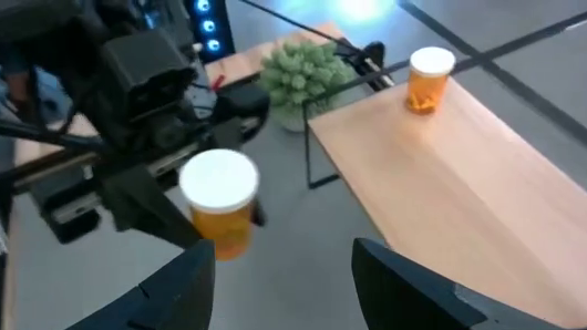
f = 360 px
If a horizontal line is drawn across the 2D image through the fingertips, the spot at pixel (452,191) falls above it.
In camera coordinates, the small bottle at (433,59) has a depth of 39.3 cm.
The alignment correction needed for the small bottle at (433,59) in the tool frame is 18.2 cm right and 6.1 cm up.
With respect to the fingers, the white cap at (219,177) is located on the left.
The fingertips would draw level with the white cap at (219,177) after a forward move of 10.6 cm.
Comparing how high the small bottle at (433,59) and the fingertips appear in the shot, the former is higher.
